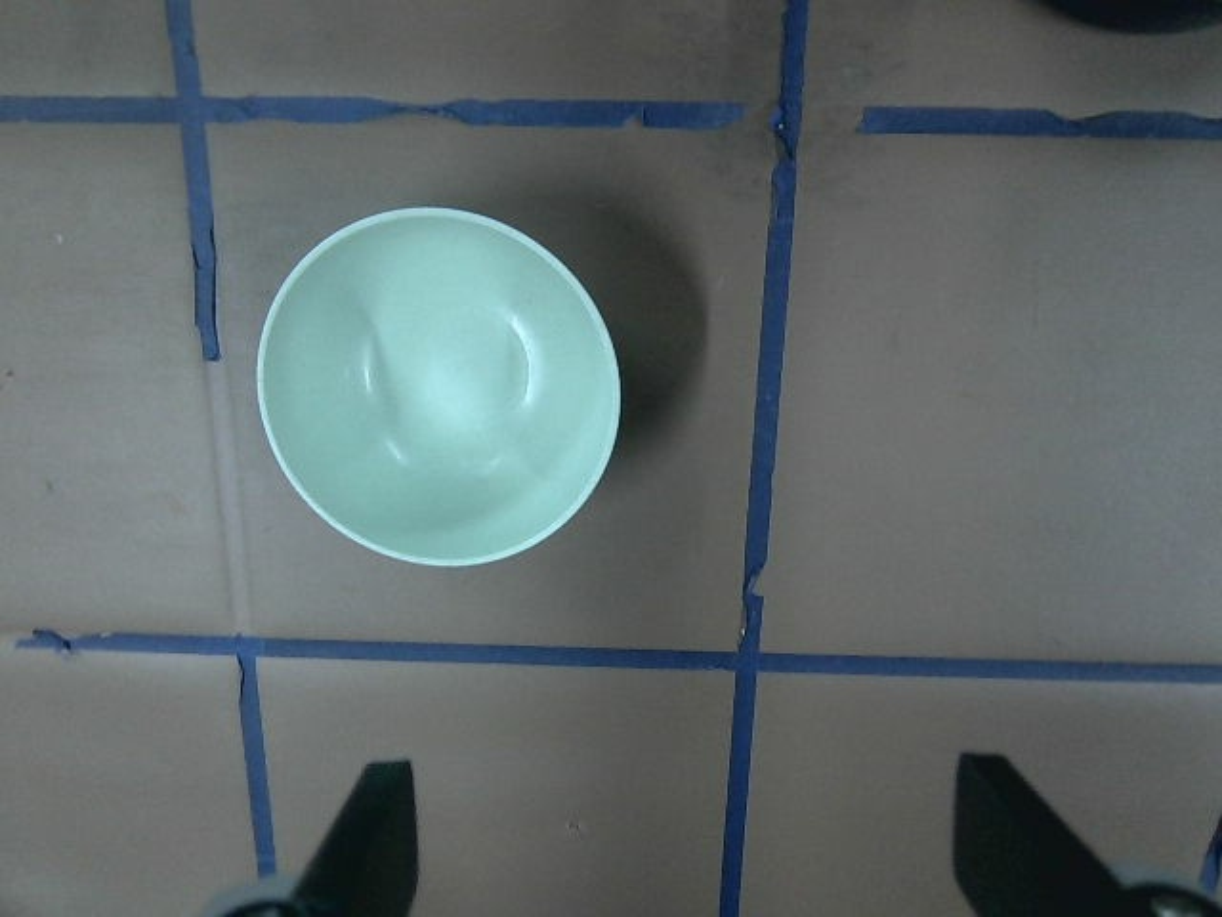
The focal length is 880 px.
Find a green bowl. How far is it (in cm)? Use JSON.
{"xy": [438, 383], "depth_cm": 37.9}
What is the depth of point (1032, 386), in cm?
37.4
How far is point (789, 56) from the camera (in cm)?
34.0
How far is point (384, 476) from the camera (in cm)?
37.0
